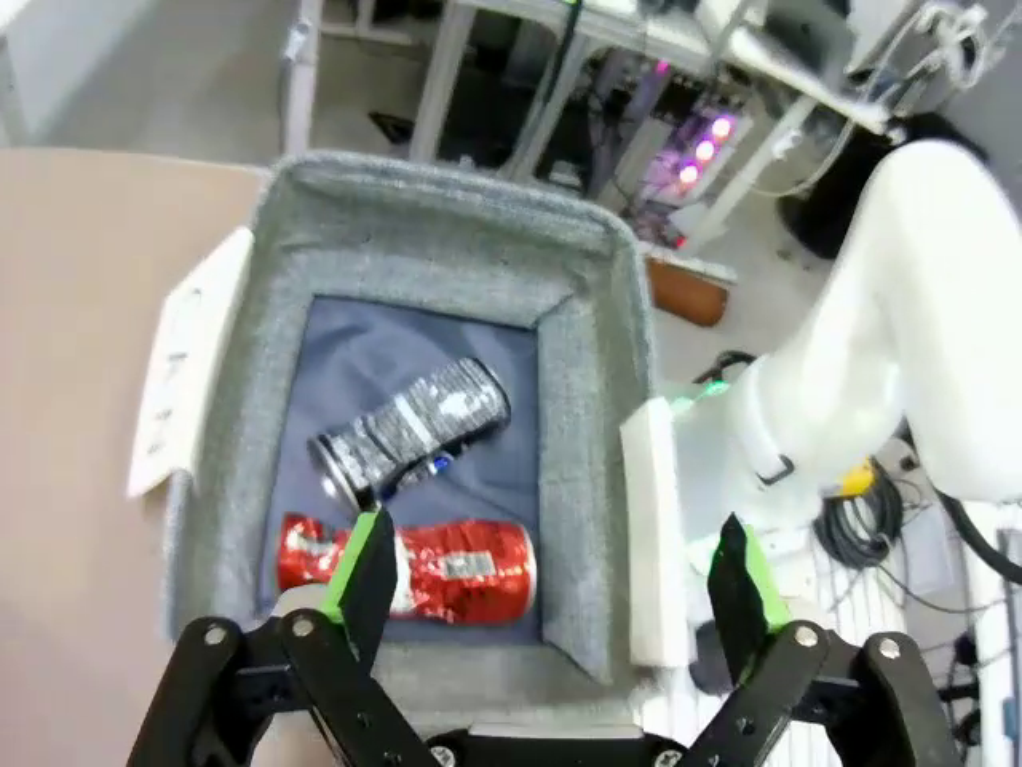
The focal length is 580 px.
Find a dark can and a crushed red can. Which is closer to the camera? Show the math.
Dark can: pixel (403, 443), depth ≈ 32.3 cm
Crushed red can: pixel (467, 571), depth ≈ 27.9 cm
Depths: 27.9 < 32.3
Closer to the camera: crushed red can
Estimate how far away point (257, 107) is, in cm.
149.4
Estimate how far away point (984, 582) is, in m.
0.519
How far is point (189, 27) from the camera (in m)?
1.616
